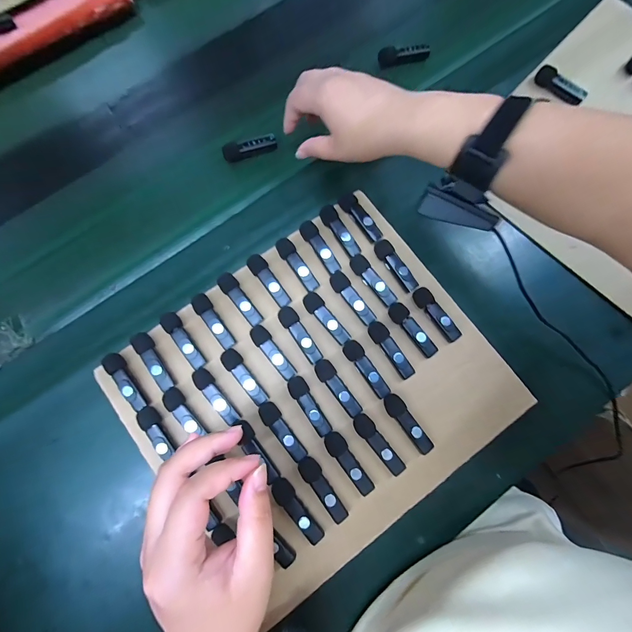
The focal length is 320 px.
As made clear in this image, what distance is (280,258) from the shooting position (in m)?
0.35

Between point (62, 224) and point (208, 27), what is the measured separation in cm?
36.6

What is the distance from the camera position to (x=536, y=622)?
0.18m

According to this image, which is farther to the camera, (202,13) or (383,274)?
(202,13)

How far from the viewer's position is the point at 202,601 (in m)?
0.17

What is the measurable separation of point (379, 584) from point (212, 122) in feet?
1.99

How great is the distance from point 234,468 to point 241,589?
0.06 meters

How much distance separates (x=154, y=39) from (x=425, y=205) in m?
0.49

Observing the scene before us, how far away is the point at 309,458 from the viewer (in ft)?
1.03

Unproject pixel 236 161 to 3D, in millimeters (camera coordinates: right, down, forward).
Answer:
(-97, -189, 394)

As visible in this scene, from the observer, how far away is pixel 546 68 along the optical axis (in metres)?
0.39

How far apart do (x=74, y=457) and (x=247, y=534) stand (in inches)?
10.57

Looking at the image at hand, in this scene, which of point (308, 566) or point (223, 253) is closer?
point (308, 566)

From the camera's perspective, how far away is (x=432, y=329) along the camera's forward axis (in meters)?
0.35

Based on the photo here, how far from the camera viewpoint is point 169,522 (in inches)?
6.86

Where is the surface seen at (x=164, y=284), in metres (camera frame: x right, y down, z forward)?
(-0.169, -0.035, 0.361)

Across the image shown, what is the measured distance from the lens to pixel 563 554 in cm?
21.4

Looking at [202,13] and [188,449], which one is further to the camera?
[202,13]

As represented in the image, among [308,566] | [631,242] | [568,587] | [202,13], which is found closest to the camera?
[568,587]

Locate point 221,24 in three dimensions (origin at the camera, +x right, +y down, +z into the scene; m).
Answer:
(-0.144, -0.443, 0.491)

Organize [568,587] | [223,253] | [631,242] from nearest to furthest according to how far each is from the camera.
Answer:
1. [568,587]
2. [631,242]
3. [223,253]

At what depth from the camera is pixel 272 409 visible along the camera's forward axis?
12.68 inches

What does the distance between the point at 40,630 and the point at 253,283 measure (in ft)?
1.22
